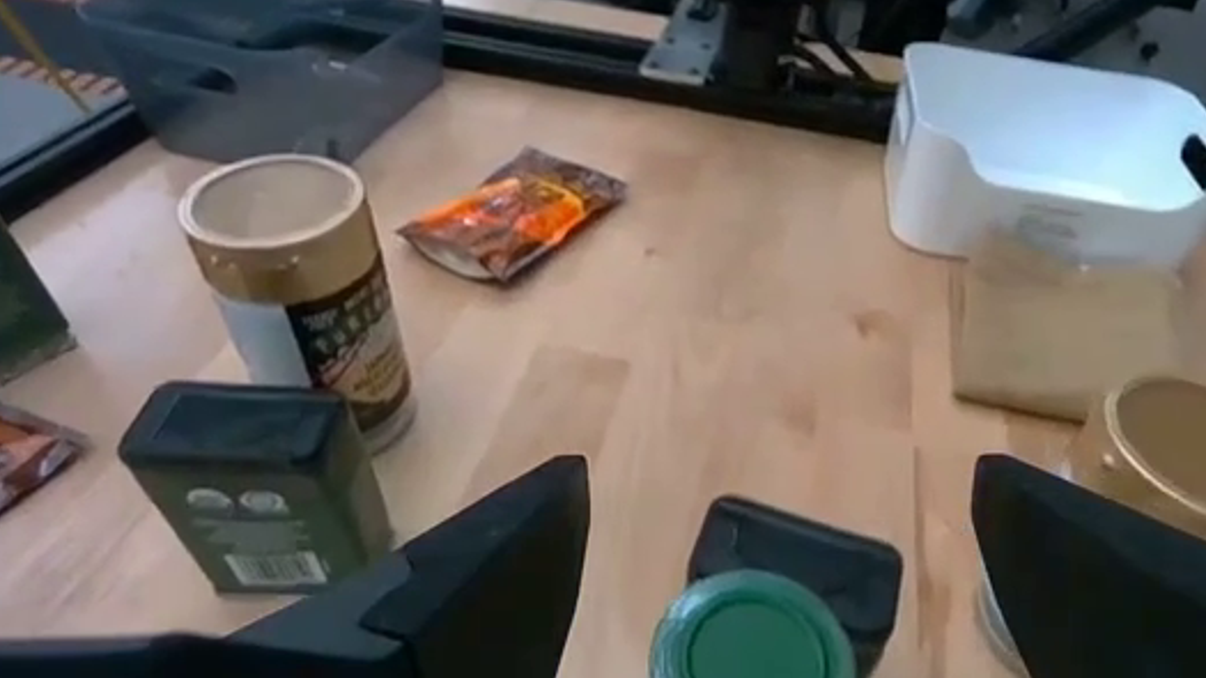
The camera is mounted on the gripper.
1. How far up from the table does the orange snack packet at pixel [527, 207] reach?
17 millimeters
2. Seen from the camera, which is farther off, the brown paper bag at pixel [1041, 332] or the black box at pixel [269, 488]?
the brown paper bag
